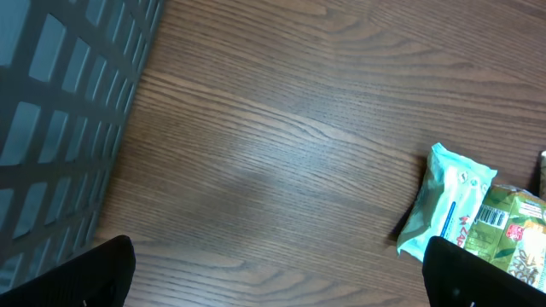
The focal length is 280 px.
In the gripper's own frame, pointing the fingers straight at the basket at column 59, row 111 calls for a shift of 10.3 centimeters left and 3.3 centimeters up.
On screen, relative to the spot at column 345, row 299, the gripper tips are higher.
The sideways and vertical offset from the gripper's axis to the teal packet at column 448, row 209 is 18.0 centimeters right and 10.4 centimeters down.
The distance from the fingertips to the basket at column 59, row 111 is 12.2 centimeters.
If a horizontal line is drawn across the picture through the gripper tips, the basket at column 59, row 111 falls above it.
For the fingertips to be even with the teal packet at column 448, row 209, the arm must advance 16.0 centimeters.
